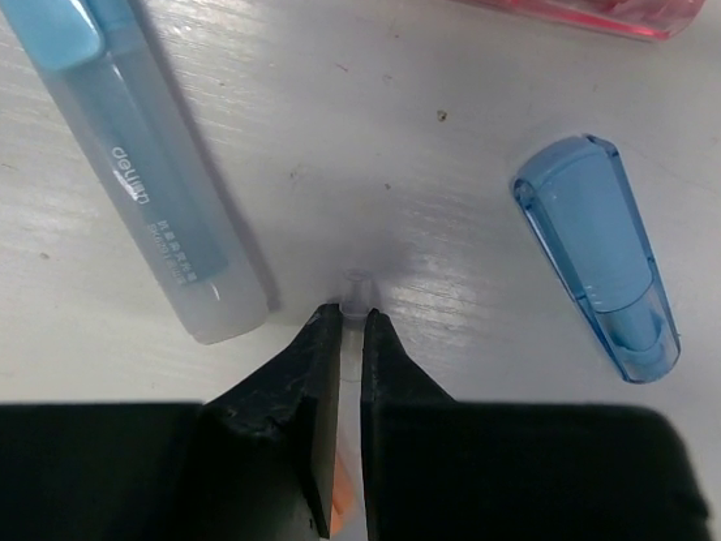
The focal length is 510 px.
**Question:** Where along the depth axis is the spot at pixel (x=175, y=338), counting from the camera?
Options: 69.5 cm | 15.1 cm | 25.1 cm | 41.8 cm
**Answer:** 15.1 cm

**Question:** Say the depth of the spot at pixel (x=335, y=252).
Options: 28.6 cm | 14.3 cm
**Answer:** 14.3 cm

**Question:** Tell me whether the spot at pixel (x=279, y=526) is closer to the camera than the spot at pixel (x=702, y=78).
Options: No | Yes
**Answer:** Yes

**Question:** Along the viewing direction, how far away is the spot at pixel (x=440, y=123)?
Options: 3.2 cm | 6.4 cm | 1.6 cm | 13.0 cm
**Answer:** 13.0 cm

